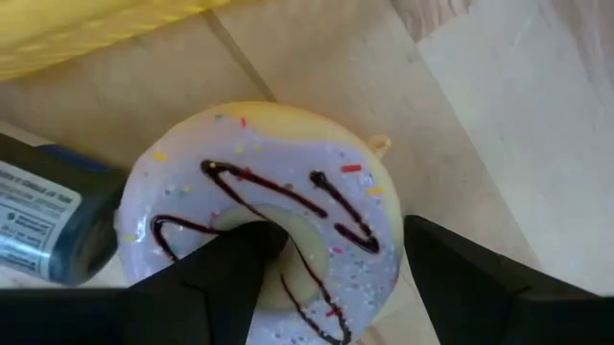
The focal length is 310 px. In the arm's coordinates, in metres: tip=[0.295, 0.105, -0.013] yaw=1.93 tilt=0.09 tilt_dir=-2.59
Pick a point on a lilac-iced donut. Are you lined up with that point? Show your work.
Lilac-iced donut: pixel (264, 216)
Where the gripper would land: (337, 226)
Error right in the image ~ -0.021 m
Error up in the image ~ 0.014 m
Image right, in the arm's axes = (cos(yaw), sin(yaw)) = (cos(1.93), sin(1.93)) = (-0.352, 0.936)
Image up, in the arm's axes = (-sin(yaw), cos(yaw)) = (-0.936, -0.352)
Move = error right * image right + error up * image up = -0.021 * (-0.352, 0.936) + 0.014 * (-0.936, -0.352) = (-0.006, -0.025) m
New position = tip + move = (0.295, 0.105) + (-0.006, -0.025) = (0.289, 0.080) m
Length of the move = sqrt((-0.006)**2 + (-0.025)**2) = 0.026 m
Lined up (within 0.02 m)? 0.026 >= 0.02, so no
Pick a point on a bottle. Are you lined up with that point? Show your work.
Bottle: pixel (43, 225)
Where the gripper would land: (337, 226)
Error right in the image ~ -0.071 m
Error up in the image ~ 0.016 m
Image right, in the arm's axes = (cos(yaw), sin(yaw)) = (cos(1.93), sin(1.93)) = (-0.352, 0.936)
Image up, in the arm's axes = (-sin(yaw), cos(yaw)) = (-0.936, -0.352)
Move = error right * image right + error up * image up = -0.071 * (-0.352, 0.936) + 0.016 * (-0.936, -0.352) = (0.010, -0.072) m
New position = tip + move = (0.295, 0.105) + (0.010, -0.072) = (0.305, 0.033) m
Length of the move = sqrt(0.010**2 + (-0.072)**2) = 0.073 m
Lined up (within 0.02 m)? 0.073 >= 0.02, so no
